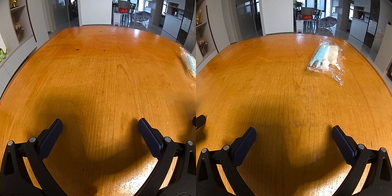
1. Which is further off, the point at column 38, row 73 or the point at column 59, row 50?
the point at column 59, row 50
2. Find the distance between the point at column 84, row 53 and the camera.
203 mm
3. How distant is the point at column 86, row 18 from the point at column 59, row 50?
2304 mm
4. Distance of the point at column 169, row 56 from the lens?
218 mm
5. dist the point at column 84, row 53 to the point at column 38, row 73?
117 mm
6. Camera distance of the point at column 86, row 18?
1644 mm
